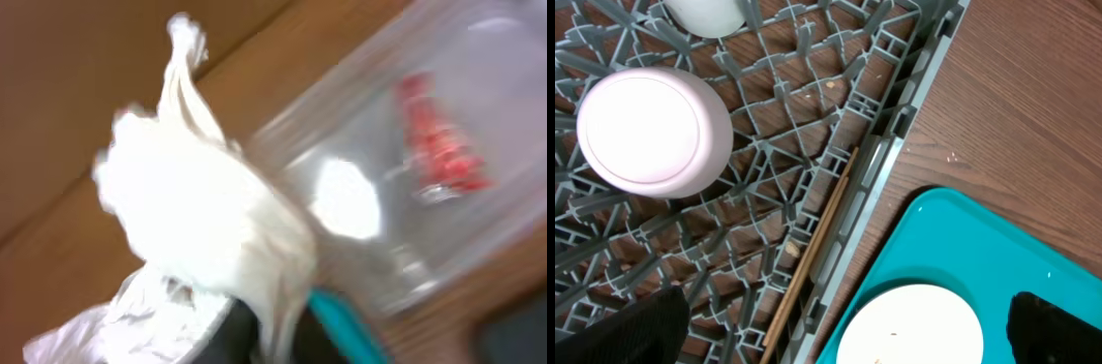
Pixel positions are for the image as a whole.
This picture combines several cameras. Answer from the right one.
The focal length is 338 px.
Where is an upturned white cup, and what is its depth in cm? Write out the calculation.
Location: (653, 131)
Endpoints: (654, 67), (654, 198)
Size in pixels = 198 - 67 = 131 px
True size ≈ 10.3 cm
Depth = focal length × true size / size in pixels = 338 × 10.3 / 131 = 26.6 cm
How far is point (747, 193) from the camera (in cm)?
35.7
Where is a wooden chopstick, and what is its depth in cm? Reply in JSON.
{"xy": [813, 257], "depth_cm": 37.5}
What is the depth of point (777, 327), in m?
0.378
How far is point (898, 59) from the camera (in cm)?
36.9
